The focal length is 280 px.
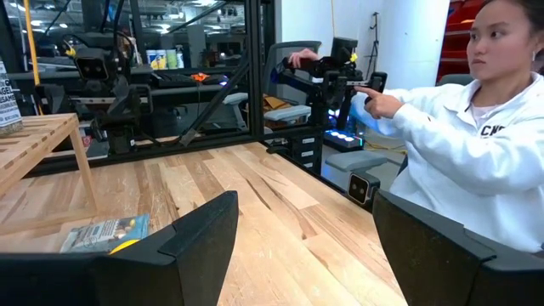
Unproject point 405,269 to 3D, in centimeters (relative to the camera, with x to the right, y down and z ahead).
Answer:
(3.9, 3.4, 8.1)

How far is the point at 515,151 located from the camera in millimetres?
434

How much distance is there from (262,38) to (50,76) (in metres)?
1.02

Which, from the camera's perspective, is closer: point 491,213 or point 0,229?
point 0,229

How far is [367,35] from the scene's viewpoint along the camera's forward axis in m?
2.41

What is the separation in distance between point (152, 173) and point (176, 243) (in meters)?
0.61

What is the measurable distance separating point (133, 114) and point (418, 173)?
58.7 cm

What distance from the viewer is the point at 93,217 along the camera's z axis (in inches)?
18.11

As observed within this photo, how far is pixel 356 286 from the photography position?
31.2 cm

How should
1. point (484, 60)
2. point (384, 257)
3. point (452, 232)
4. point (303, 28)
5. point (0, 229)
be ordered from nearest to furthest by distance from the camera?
point (452, 232) → point (384, 257) → point (0, 229) → point (484, 60) → point (303, 28)

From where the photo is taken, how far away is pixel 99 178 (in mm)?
605

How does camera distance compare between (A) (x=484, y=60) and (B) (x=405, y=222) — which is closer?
(B) (x=405, y=222)

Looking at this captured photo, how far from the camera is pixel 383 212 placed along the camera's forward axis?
93 mm

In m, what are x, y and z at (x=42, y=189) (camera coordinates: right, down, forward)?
(-0.478, 0.068, 0.560)

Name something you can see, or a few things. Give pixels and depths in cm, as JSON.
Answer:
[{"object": "person", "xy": [476, 145], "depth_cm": 46.3}]

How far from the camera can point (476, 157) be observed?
45.7cm

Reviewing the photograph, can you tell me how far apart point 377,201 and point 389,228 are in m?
0.01

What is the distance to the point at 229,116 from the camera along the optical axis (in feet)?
3.03
